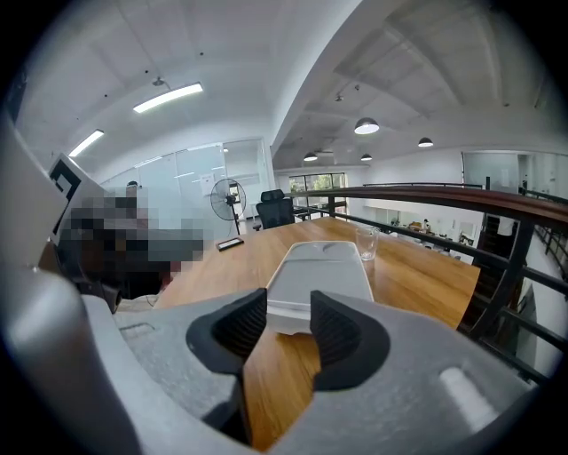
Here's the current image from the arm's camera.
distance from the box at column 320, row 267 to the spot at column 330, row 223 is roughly 0.7 meters
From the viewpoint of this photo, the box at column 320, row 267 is 0.3 meters away.
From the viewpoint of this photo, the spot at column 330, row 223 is 0.9 meters away.
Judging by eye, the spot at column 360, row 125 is 2.1 meters from the camera.
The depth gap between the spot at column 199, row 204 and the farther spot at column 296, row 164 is 2.5 meters.
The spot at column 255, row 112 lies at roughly 2.6 meters from the camera.
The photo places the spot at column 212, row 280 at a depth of 0.4 meters.
